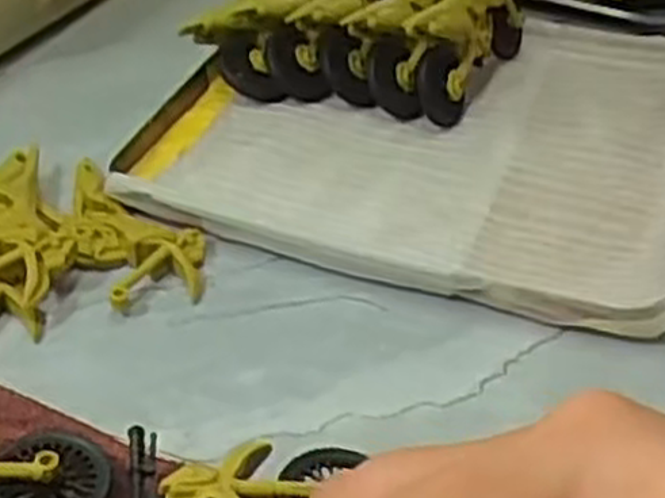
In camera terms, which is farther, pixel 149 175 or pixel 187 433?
pixel 149 175

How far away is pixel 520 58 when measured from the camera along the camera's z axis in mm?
586

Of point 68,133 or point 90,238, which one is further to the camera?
point 68,133

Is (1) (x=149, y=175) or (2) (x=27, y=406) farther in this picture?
(1) (x=149, y=175)

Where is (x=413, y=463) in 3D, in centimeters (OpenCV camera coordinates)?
(1.4, 3.7, 18.4)

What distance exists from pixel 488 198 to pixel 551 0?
19.3 centimetres

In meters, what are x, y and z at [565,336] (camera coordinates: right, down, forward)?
(0.088, 0.033, 0.406)

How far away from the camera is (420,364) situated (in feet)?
1.286

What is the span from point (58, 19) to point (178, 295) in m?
0.226

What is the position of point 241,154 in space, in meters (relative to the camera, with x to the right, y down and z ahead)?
(-0.041, -0.042, 0.482)

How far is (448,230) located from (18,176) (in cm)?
18.0

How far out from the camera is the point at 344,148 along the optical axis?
498 millimetres

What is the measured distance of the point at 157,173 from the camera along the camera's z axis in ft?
1.540

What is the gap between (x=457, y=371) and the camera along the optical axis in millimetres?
390

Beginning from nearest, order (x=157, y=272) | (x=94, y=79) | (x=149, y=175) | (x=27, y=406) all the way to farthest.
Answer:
(x=27, y=406) → (x=157, y=272) → (x=149, y=175) → (x=94, y=79)

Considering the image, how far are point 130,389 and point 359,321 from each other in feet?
0.302

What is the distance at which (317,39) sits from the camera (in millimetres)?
521

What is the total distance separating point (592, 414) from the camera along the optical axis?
17.4cm

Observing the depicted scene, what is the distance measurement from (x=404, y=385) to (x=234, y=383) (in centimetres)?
6.0

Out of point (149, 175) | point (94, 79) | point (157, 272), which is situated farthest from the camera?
point (94, 79)

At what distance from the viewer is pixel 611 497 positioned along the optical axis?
6.30 inches

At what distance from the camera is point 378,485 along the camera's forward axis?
182 millimetres

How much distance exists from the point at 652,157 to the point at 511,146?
0.068 meters
